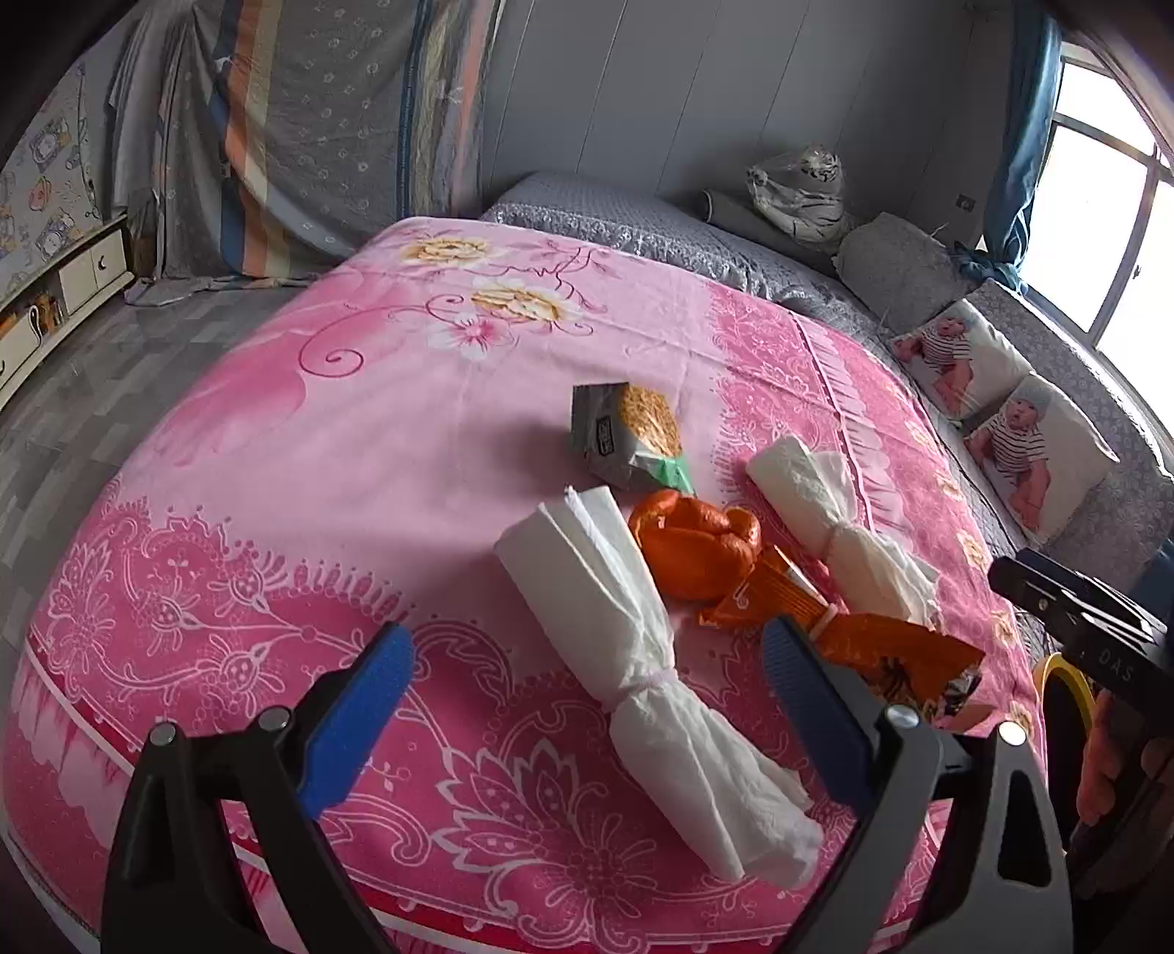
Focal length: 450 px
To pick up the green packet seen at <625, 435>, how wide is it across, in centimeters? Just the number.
6.1
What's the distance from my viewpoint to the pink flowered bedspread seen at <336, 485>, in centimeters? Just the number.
20.2
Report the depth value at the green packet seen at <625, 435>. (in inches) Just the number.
8.9
